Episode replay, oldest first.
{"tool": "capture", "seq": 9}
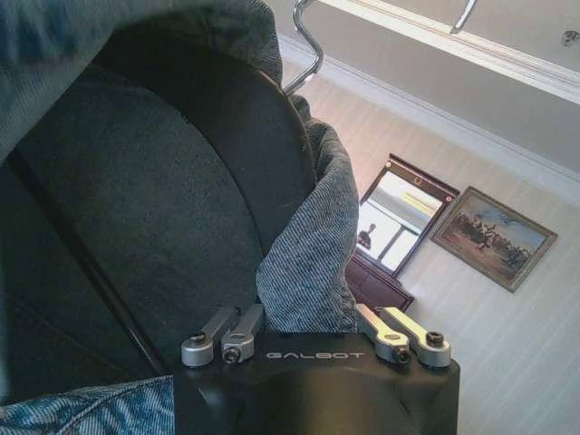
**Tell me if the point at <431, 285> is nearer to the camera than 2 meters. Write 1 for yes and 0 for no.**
0

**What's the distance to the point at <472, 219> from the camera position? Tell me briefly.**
3.15 meters.

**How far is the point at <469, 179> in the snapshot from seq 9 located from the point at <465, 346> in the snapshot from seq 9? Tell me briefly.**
About 1.48 meters.

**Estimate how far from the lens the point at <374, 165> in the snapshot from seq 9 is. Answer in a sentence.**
I'd say 3.55 meters.

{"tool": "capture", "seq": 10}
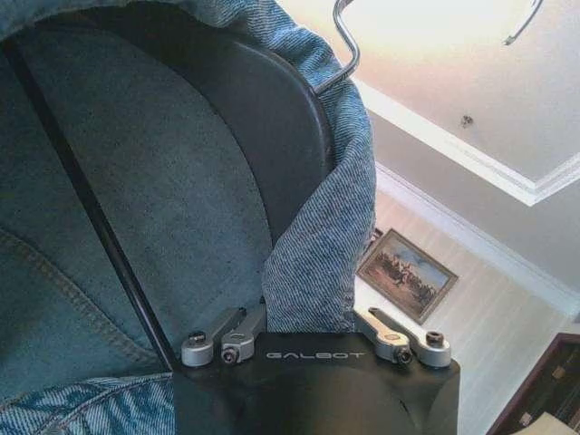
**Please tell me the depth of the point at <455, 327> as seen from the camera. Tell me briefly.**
3.40 meters.

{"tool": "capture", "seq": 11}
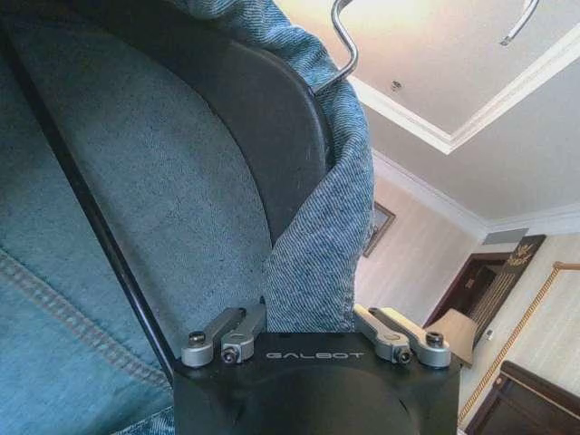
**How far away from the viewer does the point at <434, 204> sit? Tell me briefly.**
Approximately 4.20 meters.

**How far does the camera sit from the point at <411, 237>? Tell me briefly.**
Maybe 4.18 meters.

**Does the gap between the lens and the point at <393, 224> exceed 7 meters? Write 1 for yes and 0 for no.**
0

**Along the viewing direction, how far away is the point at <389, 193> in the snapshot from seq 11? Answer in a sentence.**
It's 4.23 meters away.

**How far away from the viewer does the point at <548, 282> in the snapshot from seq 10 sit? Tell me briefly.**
Approximately 3.33 meters.

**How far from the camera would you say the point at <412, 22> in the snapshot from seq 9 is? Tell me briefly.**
Looks like 2.61 meters.

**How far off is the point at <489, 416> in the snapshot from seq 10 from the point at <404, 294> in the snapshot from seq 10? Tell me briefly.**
Roughly 1.30 meters in a straight line.

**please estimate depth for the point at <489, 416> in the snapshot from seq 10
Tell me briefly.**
3.18 meters from the camera.

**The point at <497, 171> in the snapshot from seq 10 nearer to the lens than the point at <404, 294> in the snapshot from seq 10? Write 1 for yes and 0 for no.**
1

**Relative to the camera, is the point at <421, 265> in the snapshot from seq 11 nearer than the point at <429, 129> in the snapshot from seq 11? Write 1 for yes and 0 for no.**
0

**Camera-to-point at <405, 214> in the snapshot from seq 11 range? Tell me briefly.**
Depth: 4.20 meters.

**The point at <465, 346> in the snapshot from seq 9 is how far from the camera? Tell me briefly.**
About 3.01 meters.

